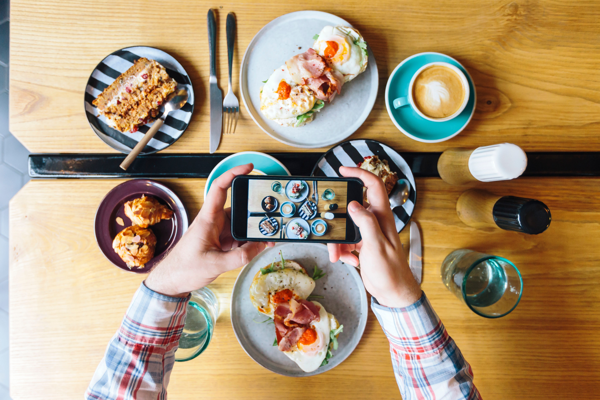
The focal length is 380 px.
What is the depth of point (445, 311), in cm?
58.1
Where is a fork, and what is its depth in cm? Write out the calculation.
Position in the image: (230, 96)
Opposite edges: (230, 12), (230, 132)
Span in the image = 132 - 12 = 120 px
Real span ~ 18.4 cm
Depth = focal length * real span / span in the image = 380 * 18.4 / 120 = 58.3 cm
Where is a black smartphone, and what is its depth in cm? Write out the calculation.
Position in the image: (294, 209)
Opposite edges: (231, 207), (362, 202)
Span in the image = sqrt((362 - 231)**2 + (207 - 202)**2) = 131 px
Real span ~ 16.2 cm
Depth = focal length * real span / span in the image = 380 * 16.2 / 131 = 47.0 cm
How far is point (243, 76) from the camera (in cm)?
57.9
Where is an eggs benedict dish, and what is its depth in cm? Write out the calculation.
Position in the image: (296, 314)
Opposite edges: (268, 266), (323, 364)
Span in the image = sqrt((323 - 268)**2 + (364 - 266)**2) = 112 px
Real span ~ 16.2 cm
Depth = focal length * real span / span in the image = 380 * 16.2 / 112 = 55.0 cm
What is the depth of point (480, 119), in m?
0.593
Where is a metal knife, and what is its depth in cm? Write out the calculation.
Position in the image: (213, 86)
Opposite edges: (211, 8), (216, 150)
Span in the image = sqrt((216 - 211)**2 + (150 - 8)**2) = 142 px
Real span ~ 21.6 cm
Depth = focal length * real span / span in the image = 380 * 21.6 / 142 = 57.8 cm
